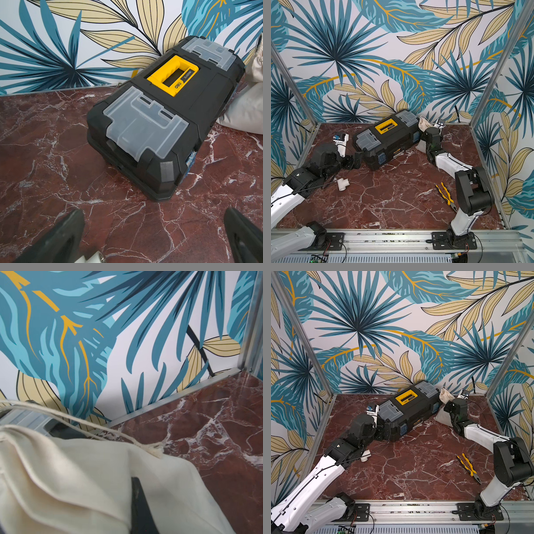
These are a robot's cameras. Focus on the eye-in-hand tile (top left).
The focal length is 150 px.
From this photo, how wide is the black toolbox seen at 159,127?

181 mm.

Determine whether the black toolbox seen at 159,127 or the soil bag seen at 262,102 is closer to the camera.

The black toolbox.

